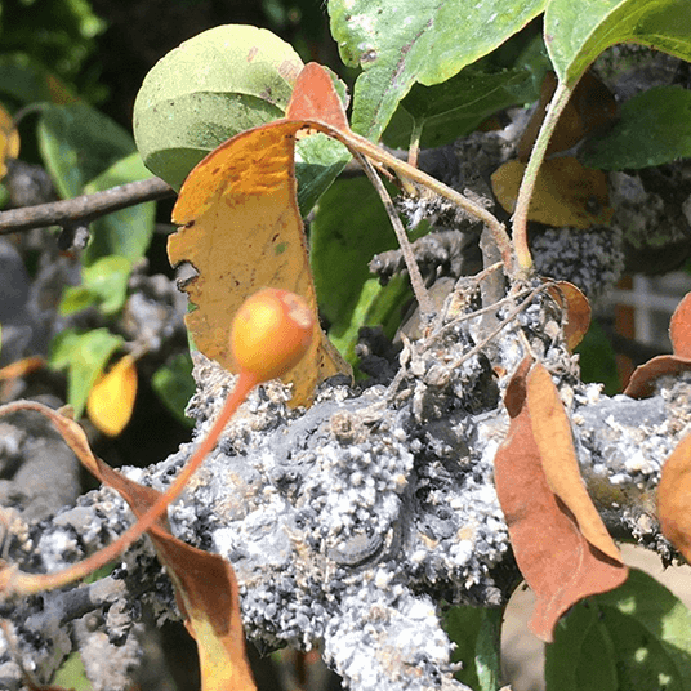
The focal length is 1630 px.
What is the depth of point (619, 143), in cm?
25.8
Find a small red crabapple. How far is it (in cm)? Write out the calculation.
Location: (271, 334)
Edges: (246, 374), (294, 294)
Span in pixels = √((294 - 246)² + (374 - 294)²) = 93 px
True span ≈ 1.0 cm
Distance = focal length · true span / span in pixels = 1630 · 1.0 / 93 = 17.5 cm
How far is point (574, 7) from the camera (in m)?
0.208
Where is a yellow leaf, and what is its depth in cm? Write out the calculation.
Location: (248, 244)
Edges: (236, 137), (295, 406)
Span in pixels = √((295 - 236)² + (406 - 137)²) = 275 px
True span ≈ 3.7 cm
Distance = focal length · true span / span in pixels = 1630 · 3.7 / 275 = 21.9 cm
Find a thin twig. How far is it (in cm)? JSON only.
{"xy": [23, 218], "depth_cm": 25.7}
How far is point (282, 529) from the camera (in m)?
0.208
